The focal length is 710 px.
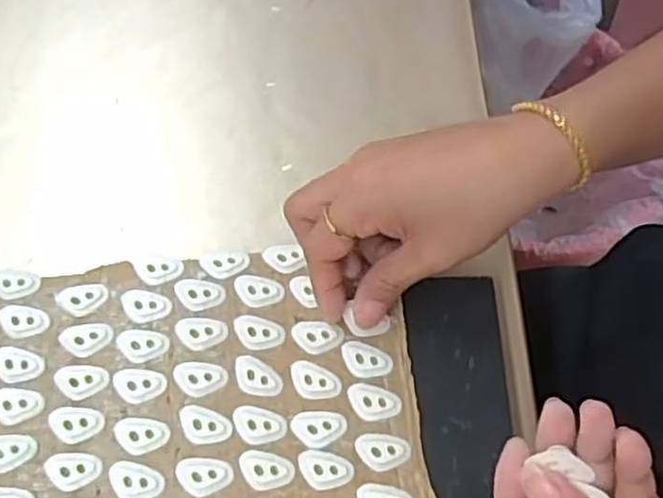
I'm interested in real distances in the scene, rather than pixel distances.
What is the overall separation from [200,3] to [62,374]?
0.884 feet

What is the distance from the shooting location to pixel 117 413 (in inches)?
13.29

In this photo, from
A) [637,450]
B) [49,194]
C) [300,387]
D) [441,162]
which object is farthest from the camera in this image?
[49,194]

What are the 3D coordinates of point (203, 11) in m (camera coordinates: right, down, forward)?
(-0.086, -0.159, 0.479)

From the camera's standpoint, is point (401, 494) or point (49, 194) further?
point (49, 194)

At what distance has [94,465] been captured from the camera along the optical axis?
327mm

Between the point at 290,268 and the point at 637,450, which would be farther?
the point at 290,268

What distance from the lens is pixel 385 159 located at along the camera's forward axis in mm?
316

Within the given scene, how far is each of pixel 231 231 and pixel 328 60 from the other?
13.5 centimetres

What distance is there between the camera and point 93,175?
1.381 ft

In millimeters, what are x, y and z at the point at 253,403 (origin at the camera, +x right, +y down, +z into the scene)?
(-37, 75, 340)

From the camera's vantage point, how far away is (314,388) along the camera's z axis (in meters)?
0.344

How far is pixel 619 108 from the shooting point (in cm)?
32.0

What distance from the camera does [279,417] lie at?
33.8cm

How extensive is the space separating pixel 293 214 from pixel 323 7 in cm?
20.1

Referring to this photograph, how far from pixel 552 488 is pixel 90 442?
20.7 centimetres

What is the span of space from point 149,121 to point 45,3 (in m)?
0.127

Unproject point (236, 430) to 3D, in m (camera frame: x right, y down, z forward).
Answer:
(-0.045, 0.086, 0.334)

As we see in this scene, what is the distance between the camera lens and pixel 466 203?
311 millimetres

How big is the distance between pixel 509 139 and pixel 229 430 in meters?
0.186

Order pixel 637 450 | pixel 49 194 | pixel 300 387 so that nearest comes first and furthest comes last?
pixel 637 450
pixel 300 387
pixel 49 194

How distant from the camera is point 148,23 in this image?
1.556ft
